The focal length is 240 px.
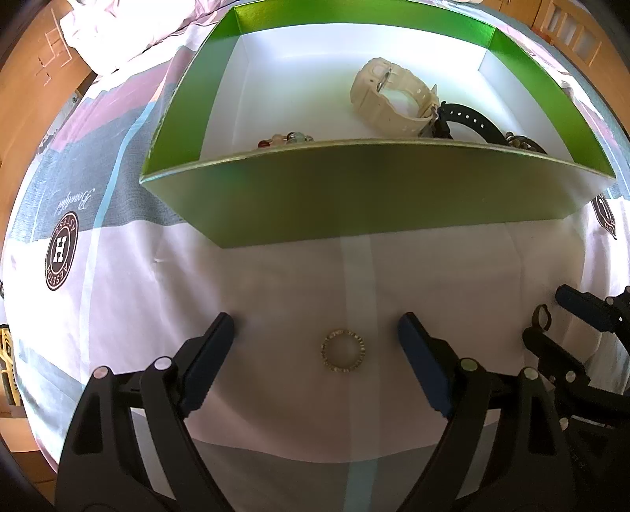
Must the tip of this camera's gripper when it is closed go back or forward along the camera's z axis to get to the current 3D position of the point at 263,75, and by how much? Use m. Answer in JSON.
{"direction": "forward", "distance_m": 0.048}

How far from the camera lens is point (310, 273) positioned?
4.82 inches

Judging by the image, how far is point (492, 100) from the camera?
164 mm

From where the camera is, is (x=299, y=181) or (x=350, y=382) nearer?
(x=299, y=181)

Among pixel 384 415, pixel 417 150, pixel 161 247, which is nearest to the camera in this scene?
pixel 417 150

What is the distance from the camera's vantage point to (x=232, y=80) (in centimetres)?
14.7

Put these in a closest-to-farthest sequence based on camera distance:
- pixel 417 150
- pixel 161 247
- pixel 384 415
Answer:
pixel 417 150 → pixel 384 415 → pixel 161 247

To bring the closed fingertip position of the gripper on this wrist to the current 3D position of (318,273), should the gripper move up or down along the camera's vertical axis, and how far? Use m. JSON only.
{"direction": "up", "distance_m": 0.023}

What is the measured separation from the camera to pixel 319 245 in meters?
0.127

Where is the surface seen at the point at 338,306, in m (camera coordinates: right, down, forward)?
(0.012, 0.027, 0.117)

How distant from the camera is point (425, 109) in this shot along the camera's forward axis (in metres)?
0.142

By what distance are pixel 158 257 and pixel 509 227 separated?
0.750 feet

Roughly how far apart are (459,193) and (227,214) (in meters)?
0.096

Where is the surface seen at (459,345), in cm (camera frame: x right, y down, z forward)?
(7.8, 5.1, 10.6)

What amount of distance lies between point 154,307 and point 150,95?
0.254 metres

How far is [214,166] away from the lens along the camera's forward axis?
62 mm

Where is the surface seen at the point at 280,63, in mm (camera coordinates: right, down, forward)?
(-33, -183, 184)

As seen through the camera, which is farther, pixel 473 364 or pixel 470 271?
pixel 470 271

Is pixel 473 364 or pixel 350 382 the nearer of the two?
pixel 473 364

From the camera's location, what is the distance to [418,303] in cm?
11.5

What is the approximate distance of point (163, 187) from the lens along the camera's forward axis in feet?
0.218

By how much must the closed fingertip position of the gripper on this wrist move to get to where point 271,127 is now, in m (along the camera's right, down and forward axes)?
(-0.030, -0.123, 0.024)

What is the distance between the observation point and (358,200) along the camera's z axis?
0.296ft

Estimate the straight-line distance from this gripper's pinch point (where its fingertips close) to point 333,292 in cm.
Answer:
2.0

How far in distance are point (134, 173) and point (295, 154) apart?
0.174 m

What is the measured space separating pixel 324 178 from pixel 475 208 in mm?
84
